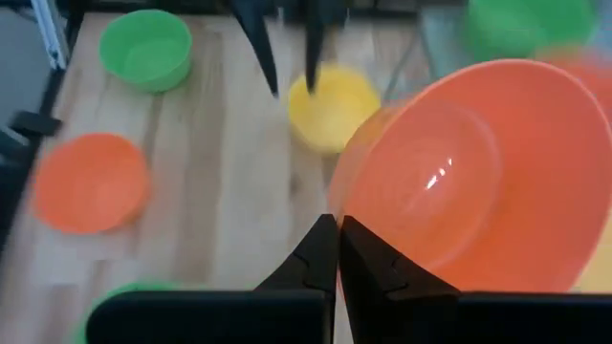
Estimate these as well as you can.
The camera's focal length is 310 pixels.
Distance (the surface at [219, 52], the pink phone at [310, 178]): Not in view
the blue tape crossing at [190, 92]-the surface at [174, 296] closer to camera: Blue tape crossing not found
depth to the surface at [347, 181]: 0.107 m
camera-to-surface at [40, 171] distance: 0.342 m
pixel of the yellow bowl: [333, 105]
